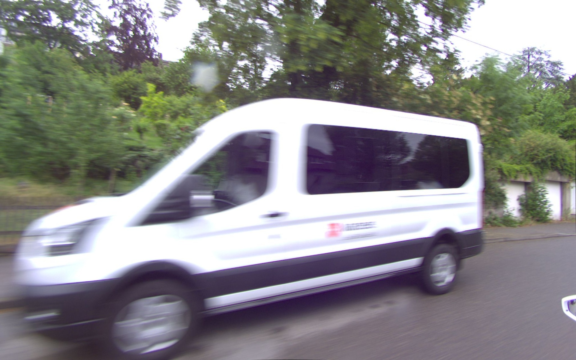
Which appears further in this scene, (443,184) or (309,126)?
(443,184)

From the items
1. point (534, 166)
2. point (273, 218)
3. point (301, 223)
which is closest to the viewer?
point (273, 218)

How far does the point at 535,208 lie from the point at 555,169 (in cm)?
365

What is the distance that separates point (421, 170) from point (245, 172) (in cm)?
244

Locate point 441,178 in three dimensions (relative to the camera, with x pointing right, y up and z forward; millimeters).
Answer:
(2103, 46, 4117)

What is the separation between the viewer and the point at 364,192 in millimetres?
3471

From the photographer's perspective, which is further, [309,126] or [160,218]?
[309,126]

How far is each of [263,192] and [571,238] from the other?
10747mm

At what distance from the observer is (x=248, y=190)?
116 inches

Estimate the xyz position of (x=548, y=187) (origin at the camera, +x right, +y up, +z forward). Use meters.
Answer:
(14.52, -0.27, 16.61)

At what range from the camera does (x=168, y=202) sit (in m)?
2.49

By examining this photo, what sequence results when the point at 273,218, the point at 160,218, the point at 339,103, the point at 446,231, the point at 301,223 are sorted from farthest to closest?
the point at 446,231
the point at 339,103
the point at 301,223
the point at 273,218
the point at 160,218

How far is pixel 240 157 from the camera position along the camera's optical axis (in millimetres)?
2860

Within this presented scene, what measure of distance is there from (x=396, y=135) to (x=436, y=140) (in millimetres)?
745

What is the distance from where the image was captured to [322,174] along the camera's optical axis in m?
3.22

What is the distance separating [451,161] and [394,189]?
56.4 inches

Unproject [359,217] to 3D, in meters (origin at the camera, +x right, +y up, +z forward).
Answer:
(0.81, -0.39, 3.46)

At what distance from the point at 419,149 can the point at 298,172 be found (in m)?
1.93

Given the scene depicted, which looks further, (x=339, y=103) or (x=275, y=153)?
(x=339, y=103)

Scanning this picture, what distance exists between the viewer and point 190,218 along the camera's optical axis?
2570 millimetres

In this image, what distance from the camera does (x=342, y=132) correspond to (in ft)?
11.3

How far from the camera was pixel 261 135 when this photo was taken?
117 inches

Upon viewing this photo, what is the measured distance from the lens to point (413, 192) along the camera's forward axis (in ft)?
12.7
